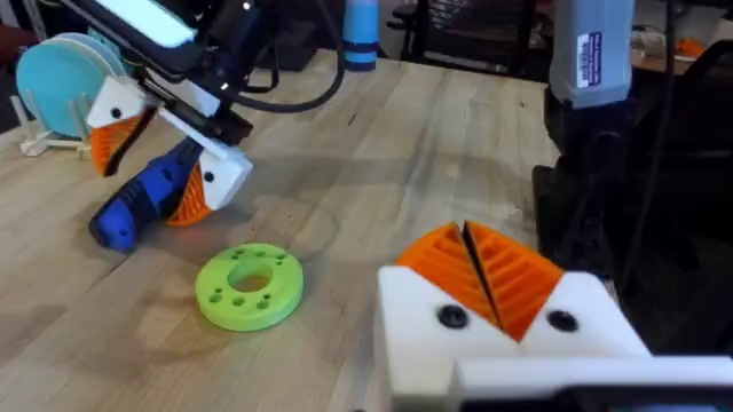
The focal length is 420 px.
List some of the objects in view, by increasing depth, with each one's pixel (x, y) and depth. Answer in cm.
1. green round disc: [243, 287]; 36.6 cm
2. light blue plate: [56, 74]; 51.2 cm
3. light blue plate: [103, 50]; 52.8 cm
4. black office chair: [490, 36]; 188.5 cm

